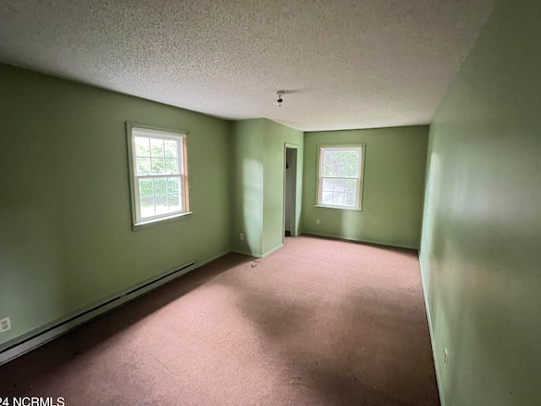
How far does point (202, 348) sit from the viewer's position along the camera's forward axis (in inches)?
86.3

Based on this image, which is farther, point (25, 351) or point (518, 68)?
point (25, 351)

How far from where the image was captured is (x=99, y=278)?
8.61 ft

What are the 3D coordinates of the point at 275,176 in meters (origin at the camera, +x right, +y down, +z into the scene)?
(0.09, -0.48, 4.52)

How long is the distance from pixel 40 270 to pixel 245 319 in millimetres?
1895

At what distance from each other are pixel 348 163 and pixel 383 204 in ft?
3.52

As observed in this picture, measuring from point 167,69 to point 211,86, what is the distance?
49cm

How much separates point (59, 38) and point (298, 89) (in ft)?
6.04

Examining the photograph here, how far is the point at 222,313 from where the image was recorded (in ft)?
8.84

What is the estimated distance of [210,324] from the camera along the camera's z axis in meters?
2.50

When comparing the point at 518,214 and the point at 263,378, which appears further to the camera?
the point at 263,378

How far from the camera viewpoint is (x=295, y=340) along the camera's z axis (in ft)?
7.60

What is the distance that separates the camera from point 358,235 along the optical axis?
5341 mm

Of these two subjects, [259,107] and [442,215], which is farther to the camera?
[259,107]

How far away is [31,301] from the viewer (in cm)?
214

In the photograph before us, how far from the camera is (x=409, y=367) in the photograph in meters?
2.02

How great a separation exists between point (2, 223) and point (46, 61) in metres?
1.29

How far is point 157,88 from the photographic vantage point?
2.49 m

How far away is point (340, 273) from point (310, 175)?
8.36 ft

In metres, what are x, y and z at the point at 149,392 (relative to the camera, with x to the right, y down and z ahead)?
(-0.83, 1.31, 1.75)

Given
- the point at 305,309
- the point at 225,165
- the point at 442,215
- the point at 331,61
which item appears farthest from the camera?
the point at 225,165

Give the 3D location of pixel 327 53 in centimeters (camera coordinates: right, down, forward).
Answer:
(38, -101, 169)

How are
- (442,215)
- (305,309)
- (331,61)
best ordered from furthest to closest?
1. (305,309)
2. (442,215)
3. (331,61)
